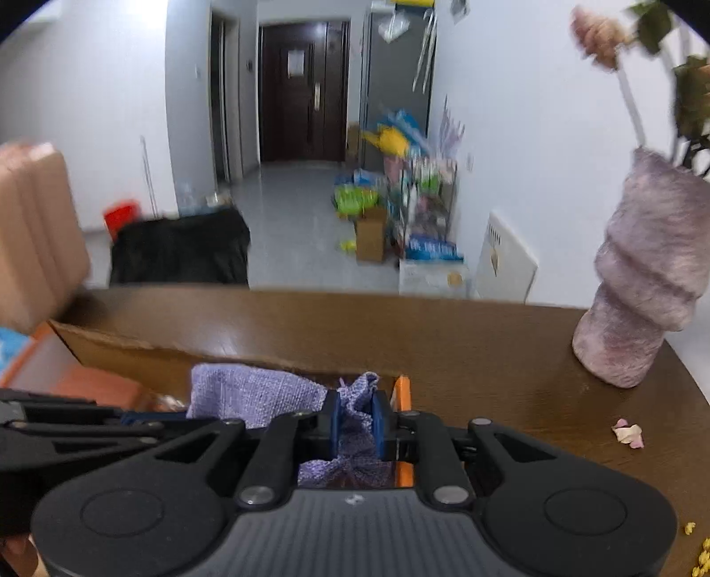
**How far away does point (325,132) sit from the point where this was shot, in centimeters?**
376.7 cm.

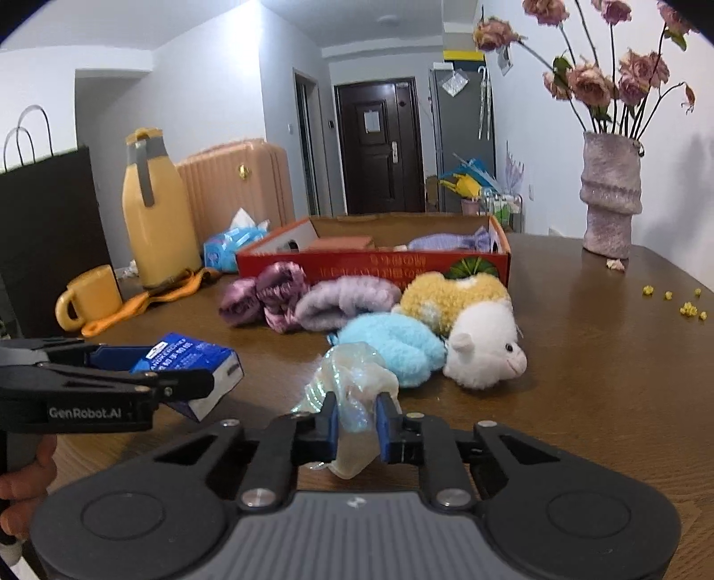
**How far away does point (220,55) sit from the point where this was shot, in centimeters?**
211.1 cm.

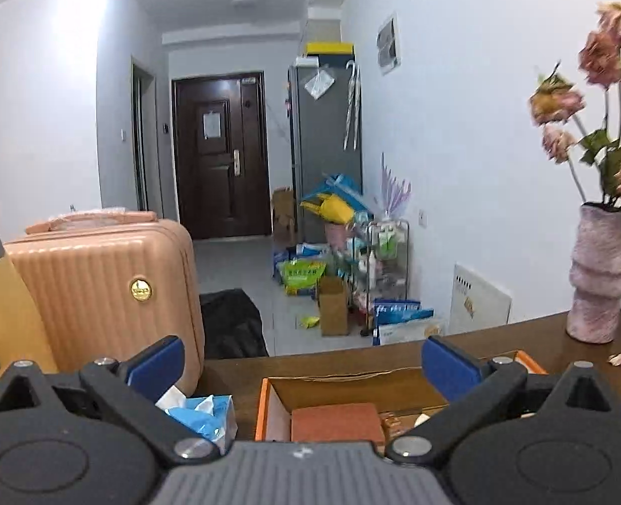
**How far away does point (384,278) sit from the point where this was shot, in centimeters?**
210.4 cm.

